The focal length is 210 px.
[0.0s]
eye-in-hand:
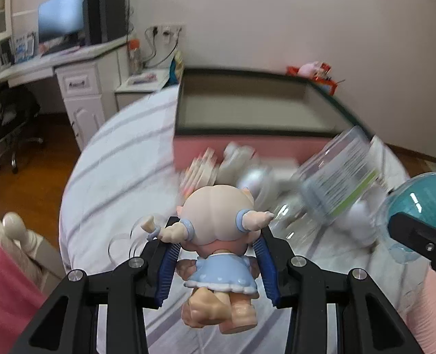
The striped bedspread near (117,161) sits 24.4cm from the camera.
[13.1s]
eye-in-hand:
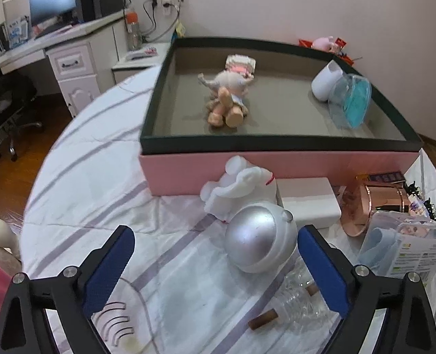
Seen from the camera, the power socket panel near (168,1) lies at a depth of 93.2cm.
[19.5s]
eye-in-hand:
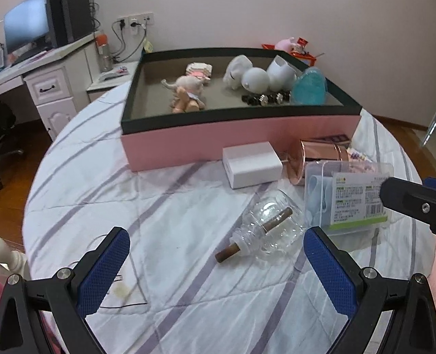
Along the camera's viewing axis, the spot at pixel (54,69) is 69.1cm out.
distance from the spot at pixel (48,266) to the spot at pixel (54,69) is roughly 105.7cm
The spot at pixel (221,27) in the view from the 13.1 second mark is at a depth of 108.1cm.
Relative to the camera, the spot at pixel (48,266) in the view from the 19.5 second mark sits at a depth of 12.2cm.
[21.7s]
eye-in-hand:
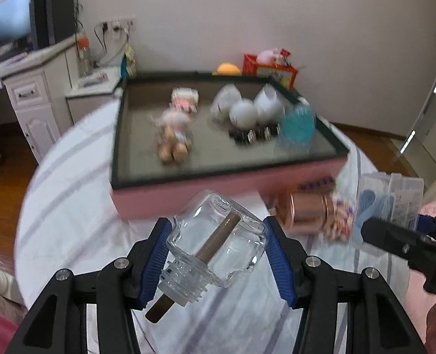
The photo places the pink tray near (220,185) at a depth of 19.7cm.
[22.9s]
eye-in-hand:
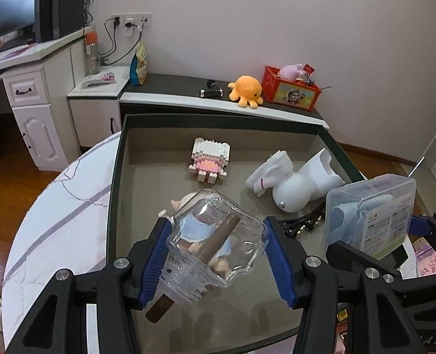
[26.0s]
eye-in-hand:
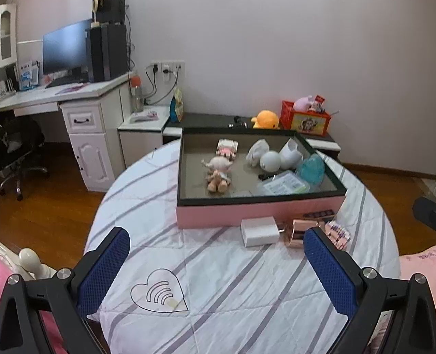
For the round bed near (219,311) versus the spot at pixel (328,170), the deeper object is the spot at pixel (328,170).
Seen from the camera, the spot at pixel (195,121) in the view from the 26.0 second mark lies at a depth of 138.5cm.
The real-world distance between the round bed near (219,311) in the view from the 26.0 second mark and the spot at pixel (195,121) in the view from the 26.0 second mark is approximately 130.2cm.
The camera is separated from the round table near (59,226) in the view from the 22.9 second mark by 16.4cm.
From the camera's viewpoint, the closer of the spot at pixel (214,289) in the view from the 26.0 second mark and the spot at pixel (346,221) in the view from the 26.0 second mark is the spot at pixel (214,289) in the view from the 26.0 second mark.
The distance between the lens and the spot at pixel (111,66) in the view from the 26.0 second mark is 103.8cm.
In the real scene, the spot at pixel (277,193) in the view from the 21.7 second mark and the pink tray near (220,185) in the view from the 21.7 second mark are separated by 7.9cm, point to point.
